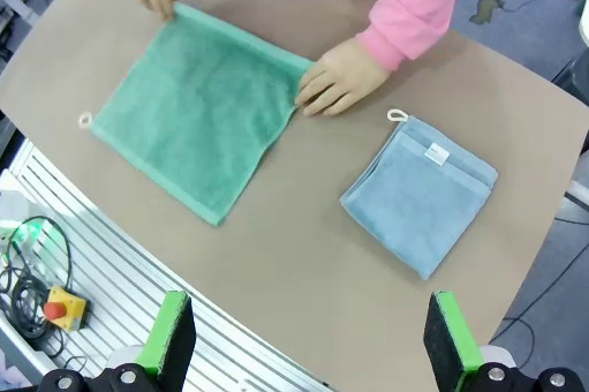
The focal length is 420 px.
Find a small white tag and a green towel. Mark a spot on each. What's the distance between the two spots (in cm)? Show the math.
Small white tag: at (436, 152), depth ~ 60.5 cm
Green towel: at (201, 106), depth ~ 70.2 cm
Gap in the image plane ~ 38.9 cm
Depth gap = 70.2 - 60.5 = 9.7 cm
Distance = sqrt(gap in the image plane**2 + depth gap**2) = sqrt(38.9**2 + 9.7**2) = 40.1 cm
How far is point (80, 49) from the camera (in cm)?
79.5
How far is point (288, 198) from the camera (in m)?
0.637
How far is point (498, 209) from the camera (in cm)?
58.7
